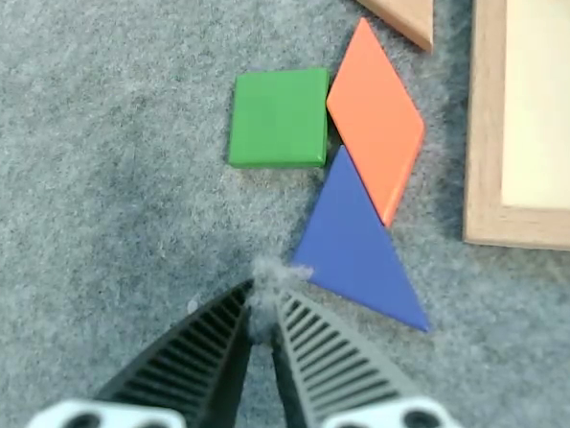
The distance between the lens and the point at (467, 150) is 13.4 centimetres.
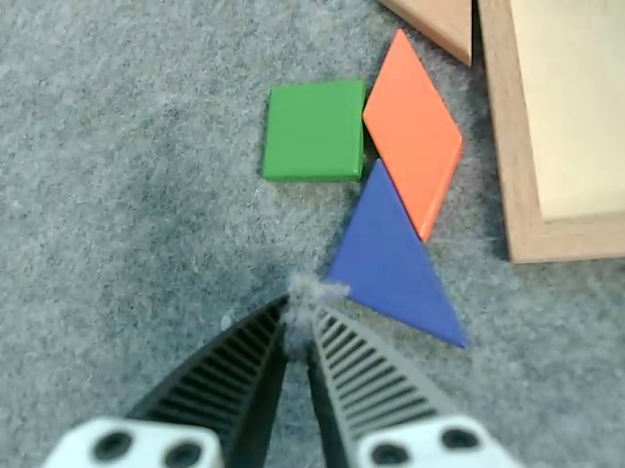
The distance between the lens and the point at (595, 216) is 12.8 centimetres.
